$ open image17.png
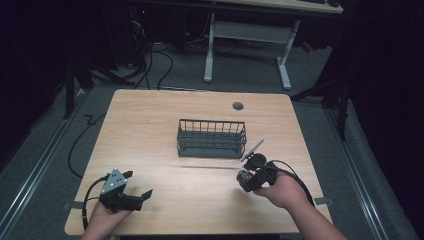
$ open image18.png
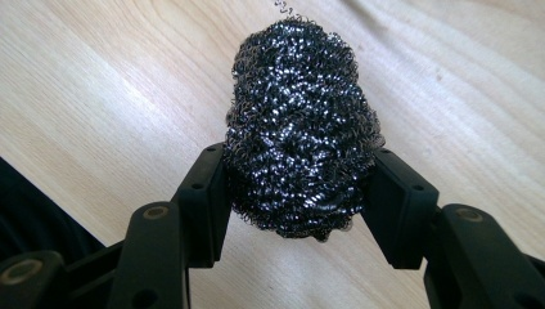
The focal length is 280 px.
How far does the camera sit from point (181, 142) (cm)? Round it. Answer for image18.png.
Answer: Around 17 cm.
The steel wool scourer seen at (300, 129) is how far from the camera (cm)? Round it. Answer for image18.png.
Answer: Around 7 cm.
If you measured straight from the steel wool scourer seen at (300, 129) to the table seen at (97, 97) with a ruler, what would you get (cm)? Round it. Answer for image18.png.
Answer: Around 15 cm.
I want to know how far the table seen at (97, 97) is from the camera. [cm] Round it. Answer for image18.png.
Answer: Around 17 cm.
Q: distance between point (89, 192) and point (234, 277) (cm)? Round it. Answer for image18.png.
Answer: Around 11 cm.
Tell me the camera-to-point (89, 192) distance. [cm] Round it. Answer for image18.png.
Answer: Around 17 cm.
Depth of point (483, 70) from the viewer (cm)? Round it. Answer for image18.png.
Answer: Around 15 cm.
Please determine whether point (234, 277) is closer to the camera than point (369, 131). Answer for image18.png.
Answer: No.
